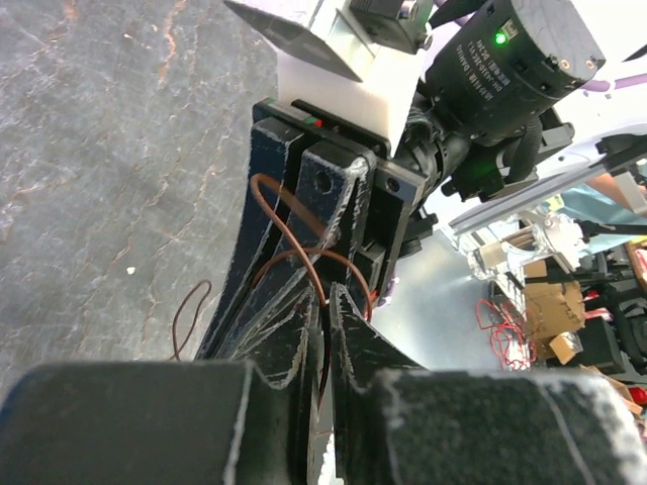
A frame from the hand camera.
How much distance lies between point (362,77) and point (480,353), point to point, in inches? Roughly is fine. around 27 inches
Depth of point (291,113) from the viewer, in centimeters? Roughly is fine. around 16 centimeters
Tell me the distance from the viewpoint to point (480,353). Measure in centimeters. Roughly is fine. around 72 centimeters
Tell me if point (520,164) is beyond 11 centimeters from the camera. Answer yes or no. yes
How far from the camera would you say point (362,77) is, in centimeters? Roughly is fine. around 14 centimeters
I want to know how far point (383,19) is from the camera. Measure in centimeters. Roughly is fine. around 11 centimeters
